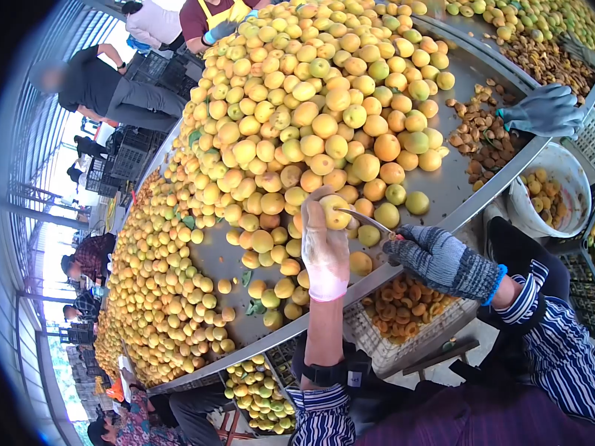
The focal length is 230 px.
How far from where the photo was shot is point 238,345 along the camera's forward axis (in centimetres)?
56.3

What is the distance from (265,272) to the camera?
1.872ft

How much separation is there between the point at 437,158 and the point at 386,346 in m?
0.62

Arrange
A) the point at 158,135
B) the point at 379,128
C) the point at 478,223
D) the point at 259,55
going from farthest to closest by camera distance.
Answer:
the point at 158,135 > the point at 478,223 > the point at 259,55 > the point at 379,128

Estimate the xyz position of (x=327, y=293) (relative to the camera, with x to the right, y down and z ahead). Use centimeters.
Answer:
(3.7, 9.0, 27.9)

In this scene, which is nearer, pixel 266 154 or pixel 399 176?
pixel 399 176

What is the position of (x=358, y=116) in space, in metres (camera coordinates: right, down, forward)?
(0.105, -0.193, 0.369)

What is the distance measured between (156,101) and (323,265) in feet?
5.95

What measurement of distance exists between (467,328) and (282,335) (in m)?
0.63

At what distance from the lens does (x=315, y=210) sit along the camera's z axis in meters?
0.27

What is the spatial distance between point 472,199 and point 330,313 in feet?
0.94

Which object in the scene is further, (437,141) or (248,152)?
(248,152)

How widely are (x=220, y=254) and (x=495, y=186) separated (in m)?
0.69

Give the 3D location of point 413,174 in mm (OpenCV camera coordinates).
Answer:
(229, -99, 405)

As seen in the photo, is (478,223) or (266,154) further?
(478,223)

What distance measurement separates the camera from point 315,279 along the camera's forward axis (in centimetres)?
27.7

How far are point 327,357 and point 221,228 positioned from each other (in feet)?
1.66

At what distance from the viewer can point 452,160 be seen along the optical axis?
353 mm

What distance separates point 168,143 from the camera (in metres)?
1.00

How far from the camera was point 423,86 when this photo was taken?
34.8 cm

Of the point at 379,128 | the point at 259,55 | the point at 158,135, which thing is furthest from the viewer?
the point at 158,135

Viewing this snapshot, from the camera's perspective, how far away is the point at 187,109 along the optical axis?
59.4cm

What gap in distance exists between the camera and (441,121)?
1.256ft
